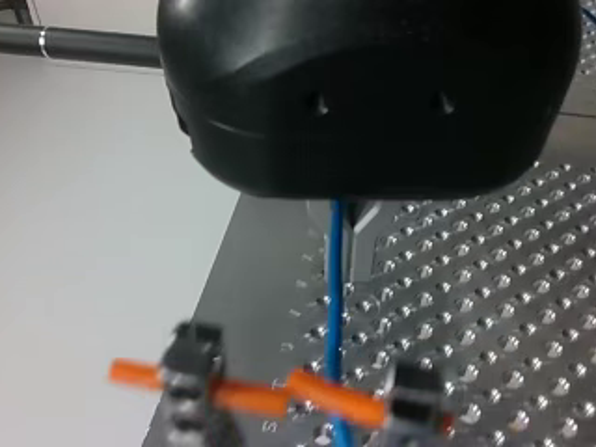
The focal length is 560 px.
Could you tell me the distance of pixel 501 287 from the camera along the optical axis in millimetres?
294

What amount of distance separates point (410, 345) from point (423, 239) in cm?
7.5

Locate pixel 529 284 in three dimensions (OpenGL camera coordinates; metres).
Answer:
(0.122, -0.032, -0.296)

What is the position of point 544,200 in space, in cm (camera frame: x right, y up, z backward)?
(15.2, 1.4, -34.7)

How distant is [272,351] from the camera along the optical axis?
26.3cm

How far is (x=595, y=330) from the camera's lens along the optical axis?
273 mm

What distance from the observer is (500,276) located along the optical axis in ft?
0.984

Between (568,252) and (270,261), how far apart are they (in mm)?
166

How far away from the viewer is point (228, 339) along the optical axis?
0.880 ft

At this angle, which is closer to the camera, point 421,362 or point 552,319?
point 421,362

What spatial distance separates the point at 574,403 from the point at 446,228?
11.8 centimetres

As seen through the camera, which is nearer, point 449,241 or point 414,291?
point 414,291

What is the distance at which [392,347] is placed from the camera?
26.5cm

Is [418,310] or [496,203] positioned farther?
[496,203]

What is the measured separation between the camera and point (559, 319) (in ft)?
0.913

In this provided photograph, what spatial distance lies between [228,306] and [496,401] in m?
0.133

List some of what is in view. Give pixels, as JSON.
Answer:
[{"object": "cable", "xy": [334, 298]}]

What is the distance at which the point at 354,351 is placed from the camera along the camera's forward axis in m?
0.263
